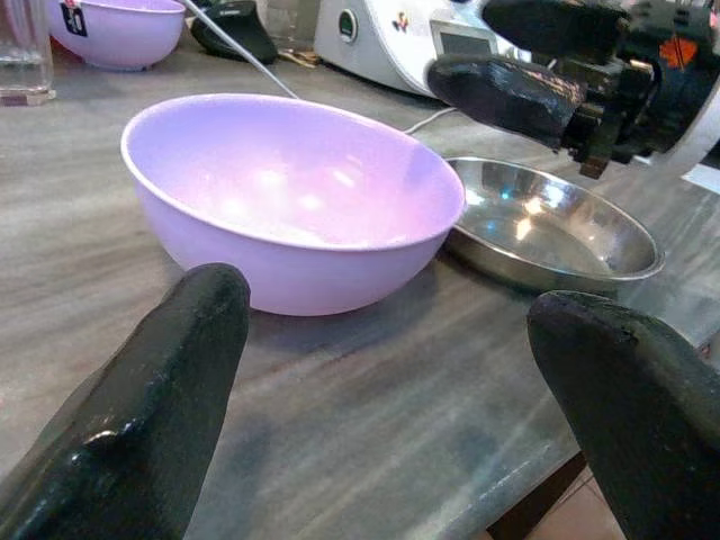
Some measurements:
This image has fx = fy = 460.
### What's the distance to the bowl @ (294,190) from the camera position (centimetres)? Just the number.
26.4

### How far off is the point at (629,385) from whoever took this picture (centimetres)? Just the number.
7.1

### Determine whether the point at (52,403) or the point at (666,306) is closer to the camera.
point at (52,403)

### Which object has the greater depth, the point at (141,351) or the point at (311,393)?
point at (311,393)

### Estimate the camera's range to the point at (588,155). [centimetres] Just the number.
20.0

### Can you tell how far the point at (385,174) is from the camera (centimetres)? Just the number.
26.1

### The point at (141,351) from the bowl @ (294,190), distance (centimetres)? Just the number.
20.7

